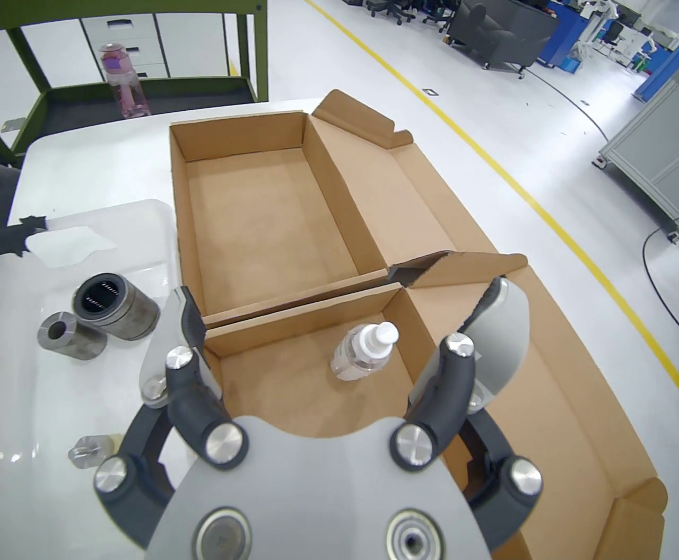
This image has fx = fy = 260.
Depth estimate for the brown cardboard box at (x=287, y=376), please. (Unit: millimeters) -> 283 mm
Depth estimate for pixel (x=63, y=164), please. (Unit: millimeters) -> 393 mm
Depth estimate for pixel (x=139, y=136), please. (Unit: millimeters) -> 444 mm
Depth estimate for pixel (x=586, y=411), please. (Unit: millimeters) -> 302 mm
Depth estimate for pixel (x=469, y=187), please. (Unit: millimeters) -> 1493 mm
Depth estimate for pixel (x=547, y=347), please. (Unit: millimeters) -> 341 mm
